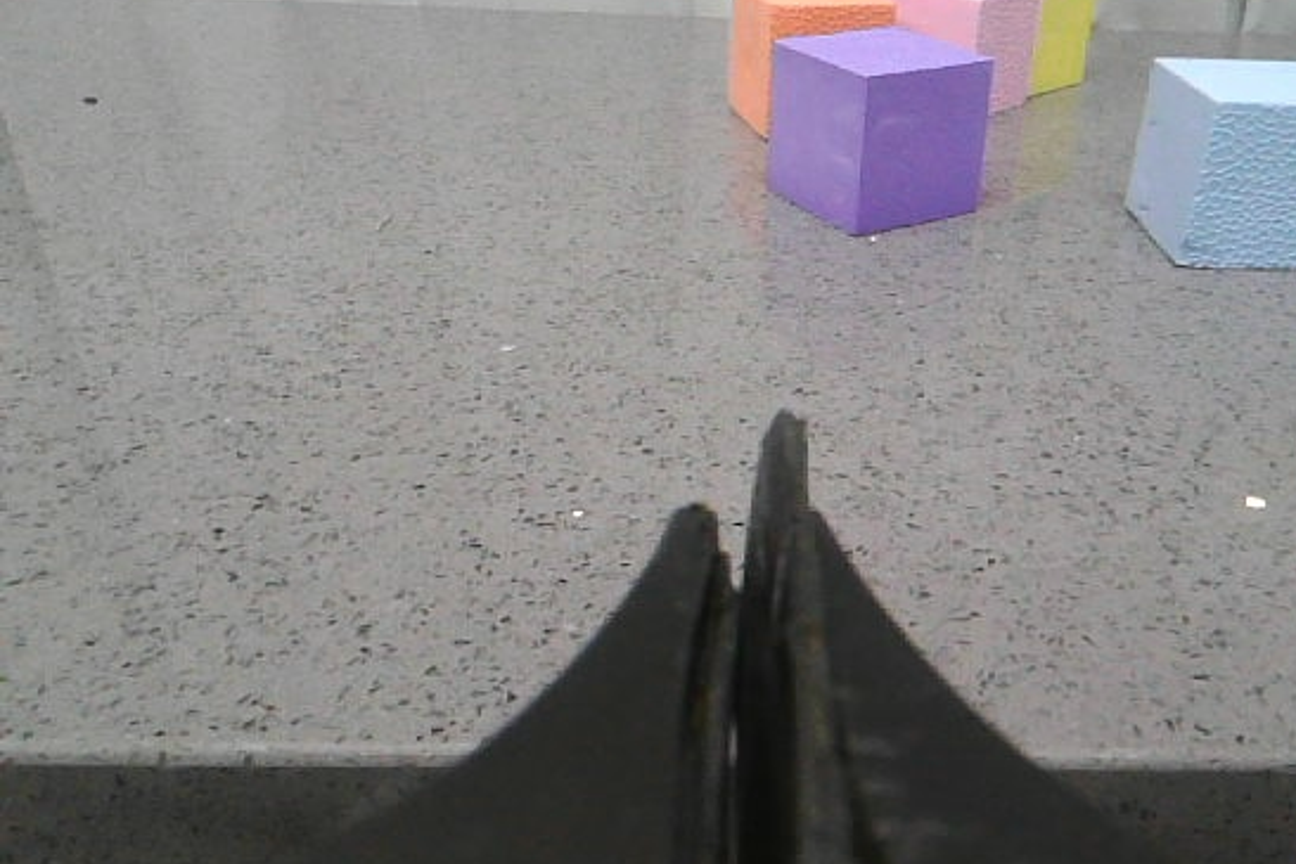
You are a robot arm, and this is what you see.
If the pebbled blue block at <1256, 162> were pushed sideways toward the image's middle, would it go right or left? left
Hauling the pebbled blue block at <1256, 162> over to the purple cube at <882, 110>, which side of the pebbled blue block at <1256, 162> is the trailing side, left or right? right
Imagine arms parked at each side of the frame. Which arm, right or left, would need to stretch more to reach the purple cube at <882, 110>? left
